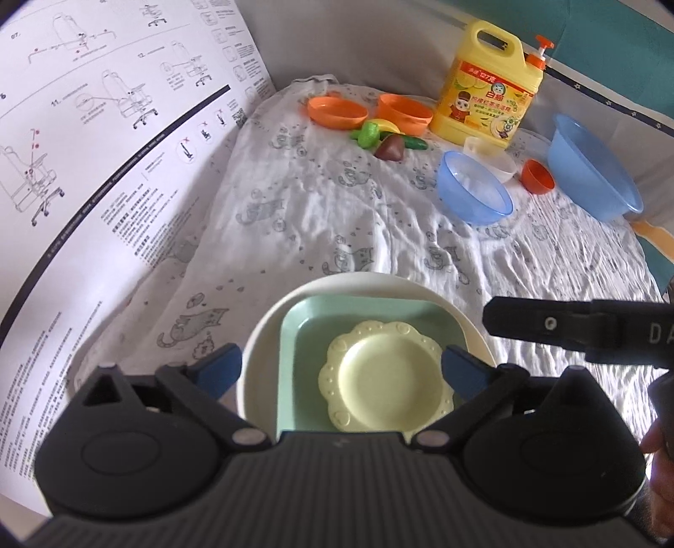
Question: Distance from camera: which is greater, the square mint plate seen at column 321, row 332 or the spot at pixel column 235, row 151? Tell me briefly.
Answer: I think the spot at pixel column 235, row 151.

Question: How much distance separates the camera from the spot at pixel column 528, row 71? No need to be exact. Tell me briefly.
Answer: Looks like 359 millimetres.

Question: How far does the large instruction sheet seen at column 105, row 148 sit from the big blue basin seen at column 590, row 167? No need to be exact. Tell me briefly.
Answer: Roughly 694 millimetres.

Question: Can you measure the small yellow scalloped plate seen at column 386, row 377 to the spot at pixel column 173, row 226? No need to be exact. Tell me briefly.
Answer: Somewhere around 254 millimetres.

